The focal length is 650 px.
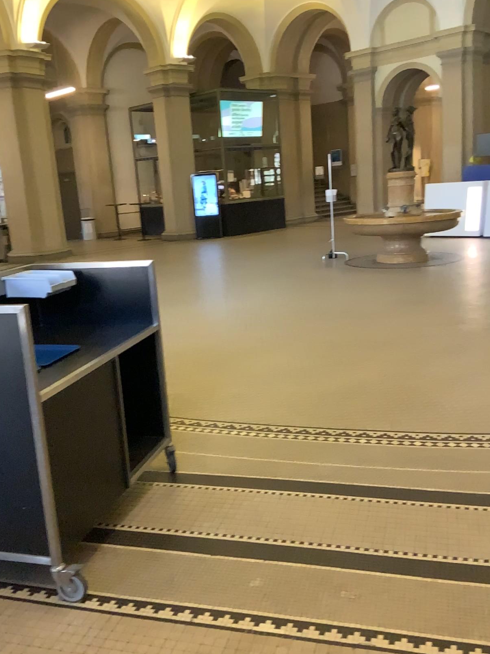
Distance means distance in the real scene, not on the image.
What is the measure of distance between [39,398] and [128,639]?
921 millimetres

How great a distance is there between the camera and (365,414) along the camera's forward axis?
4279 mm

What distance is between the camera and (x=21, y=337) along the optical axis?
7.75ft

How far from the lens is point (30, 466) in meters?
2.49

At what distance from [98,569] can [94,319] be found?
1341mm

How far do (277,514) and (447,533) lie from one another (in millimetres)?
771

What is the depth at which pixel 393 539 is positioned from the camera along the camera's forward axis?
2829 mm

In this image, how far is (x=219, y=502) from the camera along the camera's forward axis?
326cm

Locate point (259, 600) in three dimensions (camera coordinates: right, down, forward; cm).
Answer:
(5, 103, 248)

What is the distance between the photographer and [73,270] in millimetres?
3603

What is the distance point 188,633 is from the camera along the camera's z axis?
7.75 ft

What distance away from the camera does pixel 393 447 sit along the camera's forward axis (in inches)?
149

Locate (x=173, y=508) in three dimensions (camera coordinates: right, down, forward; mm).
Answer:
(-349, 889, 3207)

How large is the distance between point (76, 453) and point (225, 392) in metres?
2.16

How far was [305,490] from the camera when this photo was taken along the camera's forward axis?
3345mm

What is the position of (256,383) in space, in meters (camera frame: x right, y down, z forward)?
(0.08, 0.43, 4.95)
